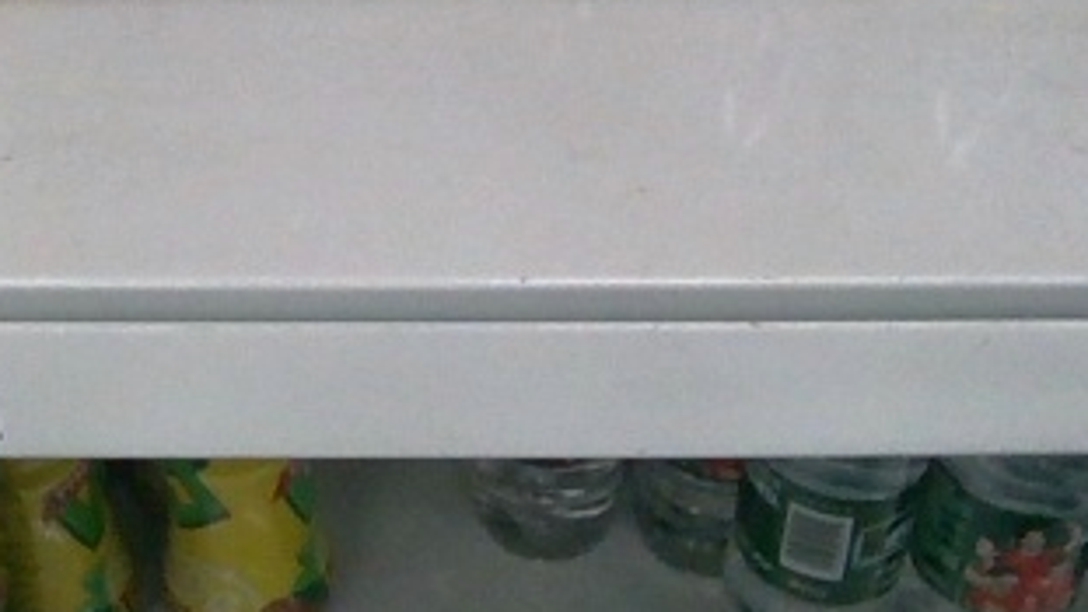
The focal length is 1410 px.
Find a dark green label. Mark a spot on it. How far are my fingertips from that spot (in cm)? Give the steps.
Where the fingertips would meet: at (552, 419), depth ≈ 10.0 cm
Dark green label: at (816, 547), depth ≈ 49.5 cm
Ahead = object depth - fingertip depth = 49.5 - 10.0 = 39.5 cm
Right of the fingertips ≈ 12.7 cm
Down from the fingertips ≈ 13.5 cm
Total distance = sqrt(ahead^2 + right^2 + down^2) = sqrt(39.5^2 + 12.7^2 + 13.5^2) = 43.6 cm
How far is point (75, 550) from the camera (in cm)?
51.1
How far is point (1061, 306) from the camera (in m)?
0.280
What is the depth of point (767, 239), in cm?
29.1
